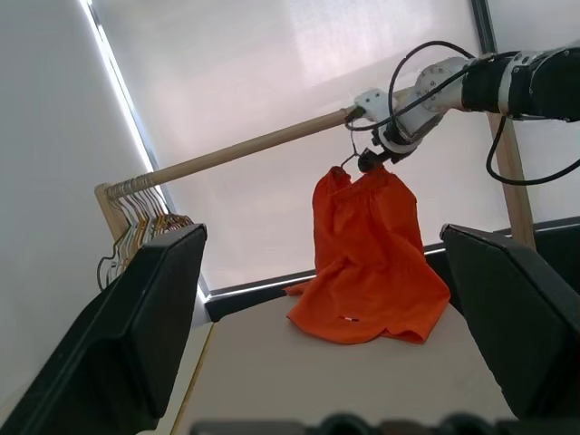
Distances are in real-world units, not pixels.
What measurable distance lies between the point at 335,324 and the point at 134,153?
3.326ft

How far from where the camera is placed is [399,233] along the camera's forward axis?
61.8 cm

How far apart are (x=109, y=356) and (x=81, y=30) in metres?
1.341

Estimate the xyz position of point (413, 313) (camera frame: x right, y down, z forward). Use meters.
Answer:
(0.183, 0.138, 0.526)

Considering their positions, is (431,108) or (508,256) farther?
(431,108)

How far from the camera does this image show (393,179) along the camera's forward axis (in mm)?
614

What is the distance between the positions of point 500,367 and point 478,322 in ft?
0.038

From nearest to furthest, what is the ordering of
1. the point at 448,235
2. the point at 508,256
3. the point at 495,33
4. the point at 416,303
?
the point at 508,256 → the point at 448,235 → the point at 416,303 → the point at 495,33

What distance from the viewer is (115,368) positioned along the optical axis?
0.214 ft

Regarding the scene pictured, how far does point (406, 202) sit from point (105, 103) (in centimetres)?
101.3

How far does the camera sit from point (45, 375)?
60mm

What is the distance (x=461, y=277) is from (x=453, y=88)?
16.06 inches

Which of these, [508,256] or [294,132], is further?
[294,132]

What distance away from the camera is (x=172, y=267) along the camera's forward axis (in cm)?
8.1

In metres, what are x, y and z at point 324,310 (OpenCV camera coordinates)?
(0.059, 0.154, 0.605)

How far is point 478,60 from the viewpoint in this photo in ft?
1.345

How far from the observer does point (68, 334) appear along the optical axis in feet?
0.210

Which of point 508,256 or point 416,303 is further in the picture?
point 416,303

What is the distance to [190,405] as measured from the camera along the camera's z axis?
0.502 meters

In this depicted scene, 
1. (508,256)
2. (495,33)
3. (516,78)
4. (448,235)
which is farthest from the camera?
(495,33)

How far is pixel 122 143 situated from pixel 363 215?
0.903 m

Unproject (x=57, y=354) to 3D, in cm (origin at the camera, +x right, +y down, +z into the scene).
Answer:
(-4.1, 2.4, 6.2)

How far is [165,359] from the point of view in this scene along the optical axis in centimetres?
7.4
